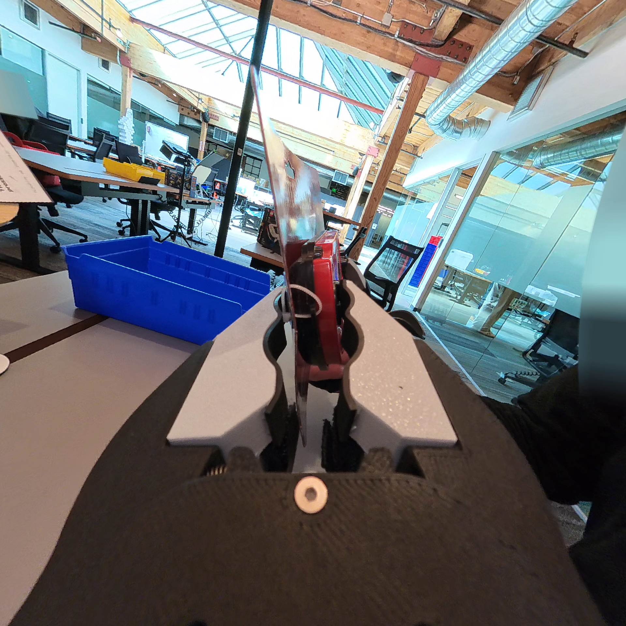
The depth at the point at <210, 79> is 5.0 m.
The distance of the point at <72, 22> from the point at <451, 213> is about 7.7 m.
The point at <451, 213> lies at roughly 4.7 m from the camera.
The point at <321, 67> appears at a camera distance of 4.7 m.
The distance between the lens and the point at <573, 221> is 2.6 m.
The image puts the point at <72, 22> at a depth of 4.8 m.
